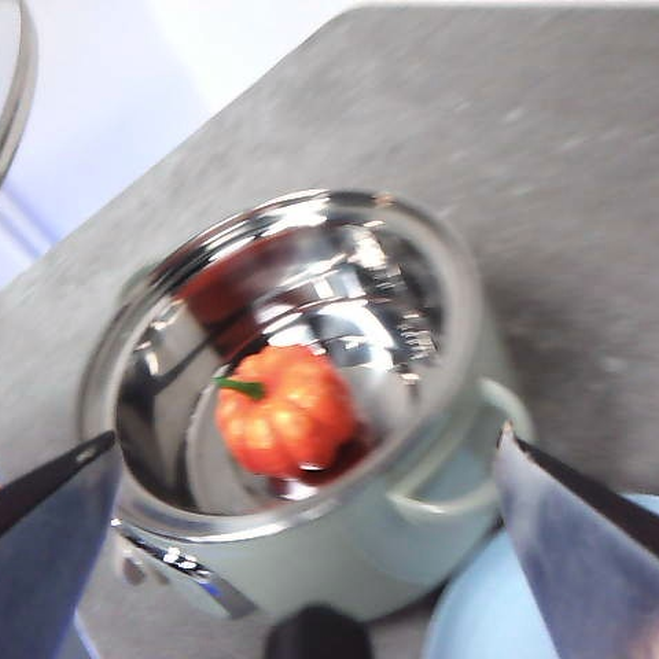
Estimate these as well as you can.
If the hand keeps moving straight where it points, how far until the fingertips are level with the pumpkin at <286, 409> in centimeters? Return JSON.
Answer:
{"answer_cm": 18.4}
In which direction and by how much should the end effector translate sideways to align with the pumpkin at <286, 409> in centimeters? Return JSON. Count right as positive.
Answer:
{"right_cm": -1.2}
